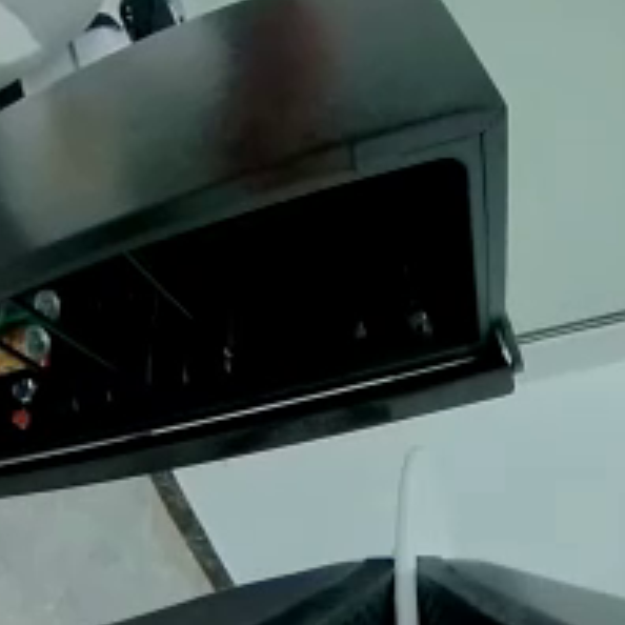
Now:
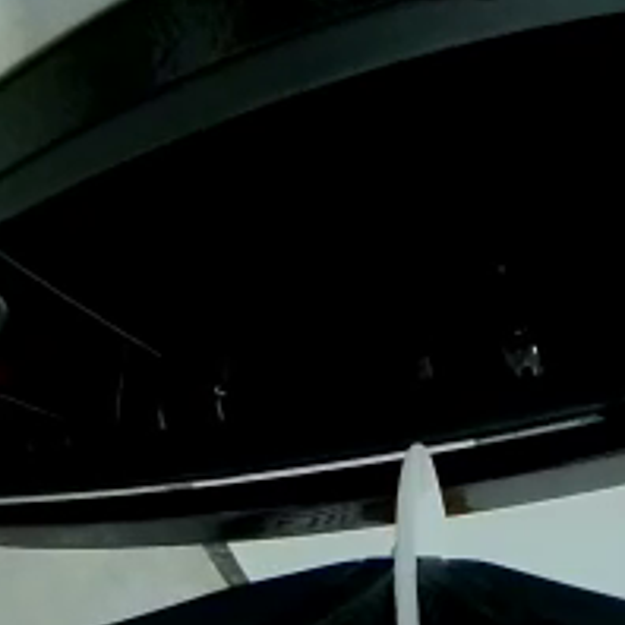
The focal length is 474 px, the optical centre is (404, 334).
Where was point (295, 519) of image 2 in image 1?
[279, 432]
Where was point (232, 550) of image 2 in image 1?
[209, 536]
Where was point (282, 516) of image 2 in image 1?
[271, 430]
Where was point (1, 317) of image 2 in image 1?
[56, 310]
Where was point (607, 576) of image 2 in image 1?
[540, 546]
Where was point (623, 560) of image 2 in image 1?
[552, 530]
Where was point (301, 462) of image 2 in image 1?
[284, 392]
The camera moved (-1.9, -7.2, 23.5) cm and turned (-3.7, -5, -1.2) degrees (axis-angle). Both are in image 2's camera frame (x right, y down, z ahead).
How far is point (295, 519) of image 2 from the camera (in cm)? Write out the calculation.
Same point in image 1: (279, 432)
Lens distortion: too large to triangulate
Depth by eye ≈ 38.2 cm
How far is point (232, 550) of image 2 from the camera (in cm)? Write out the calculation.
Same point in image 1: (209, 536)
Lens distortion: too large to triangulate
Depth by eye ≈ 121.9 cm
